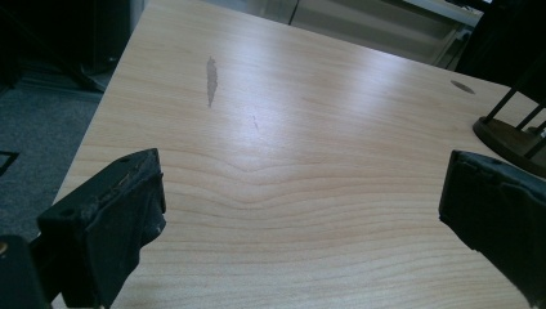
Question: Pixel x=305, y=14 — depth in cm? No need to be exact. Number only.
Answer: 151

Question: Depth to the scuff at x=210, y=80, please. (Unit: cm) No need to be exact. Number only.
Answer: 25

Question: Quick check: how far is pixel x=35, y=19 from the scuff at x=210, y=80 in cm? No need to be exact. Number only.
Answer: 118

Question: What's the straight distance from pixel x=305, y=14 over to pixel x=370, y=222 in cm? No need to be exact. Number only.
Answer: 156

